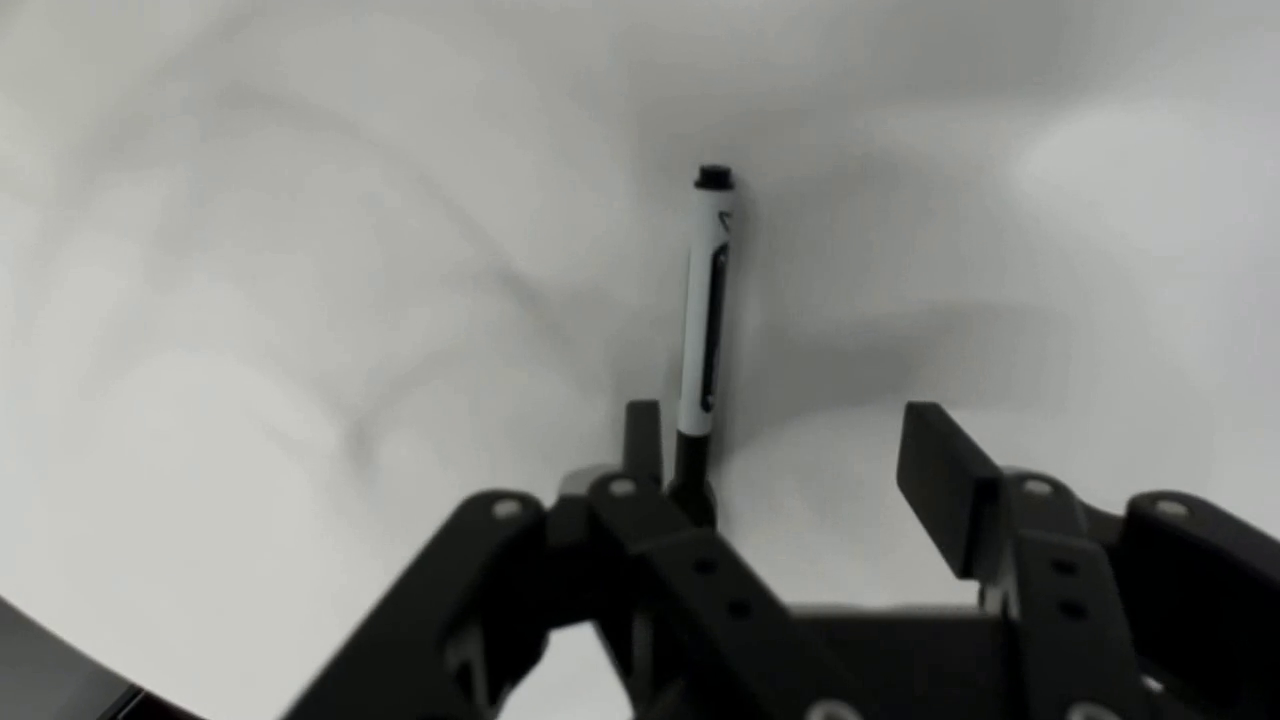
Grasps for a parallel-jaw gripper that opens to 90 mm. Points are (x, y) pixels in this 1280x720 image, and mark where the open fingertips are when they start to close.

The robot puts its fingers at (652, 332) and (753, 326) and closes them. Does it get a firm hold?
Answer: Yes

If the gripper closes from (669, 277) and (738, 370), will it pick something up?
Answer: No

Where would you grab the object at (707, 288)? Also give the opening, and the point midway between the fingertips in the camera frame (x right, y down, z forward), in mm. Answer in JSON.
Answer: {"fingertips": [[646, 317], [764, 331]], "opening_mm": 32, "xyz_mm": [16, -10, 197]}

